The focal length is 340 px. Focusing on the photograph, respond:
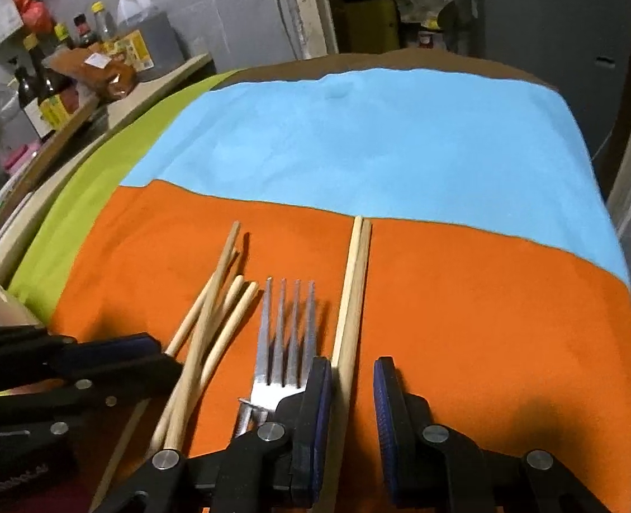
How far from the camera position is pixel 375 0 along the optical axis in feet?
3.920

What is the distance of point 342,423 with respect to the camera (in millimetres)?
112

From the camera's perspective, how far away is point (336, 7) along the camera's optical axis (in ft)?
1.919

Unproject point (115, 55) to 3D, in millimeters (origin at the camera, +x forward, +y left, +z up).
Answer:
(586, 464, 460)

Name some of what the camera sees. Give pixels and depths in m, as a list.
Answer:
- paired chopsticks [354, 285]: 0.146 m

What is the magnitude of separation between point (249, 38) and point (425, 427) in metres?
0.724

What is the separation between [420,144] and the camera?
0.196 metres

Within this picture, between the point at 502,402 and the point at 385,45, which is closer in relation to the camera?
the point at 502,402

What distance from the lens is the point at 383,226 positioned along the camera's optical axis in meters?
0.164

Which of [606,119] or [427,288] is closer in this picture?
[427,288]

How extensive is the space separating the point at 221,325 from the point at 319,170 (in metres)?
0.107

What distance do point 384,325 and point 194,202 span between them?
0.493 ft

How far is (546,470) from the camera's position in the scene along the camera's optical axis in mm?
53

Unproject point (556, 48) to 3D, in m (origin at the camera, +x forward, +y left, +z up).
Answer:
(0.647, -0.646, 0.599)

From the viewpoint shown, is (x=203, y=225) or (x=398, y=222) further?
(x=203, y=225)

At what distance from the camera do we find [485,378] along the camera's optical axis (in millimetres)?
109

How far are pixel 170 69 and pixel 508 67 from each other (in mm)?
618

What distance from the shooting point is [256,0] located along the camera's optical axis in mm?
518
